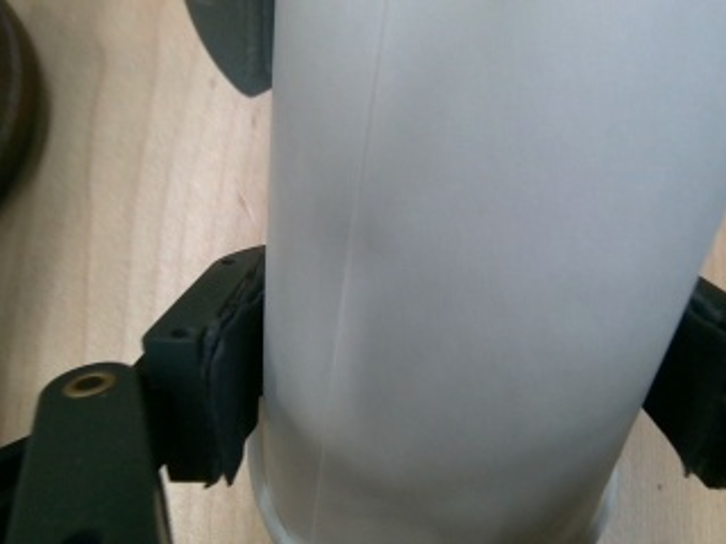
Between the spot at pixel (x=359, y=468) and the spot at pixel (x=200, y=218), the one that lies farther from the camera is the spot at pixel (x=200, y=218).
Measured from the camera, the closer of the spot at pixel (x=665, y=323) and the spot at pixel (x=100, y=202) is the spot at pixel (x=665, y=323).
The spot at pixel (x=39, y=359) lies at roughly 13.7 cm from the camera.
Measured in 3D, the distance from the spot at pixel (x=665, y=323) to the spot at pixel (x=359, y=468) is 3.6 cm.
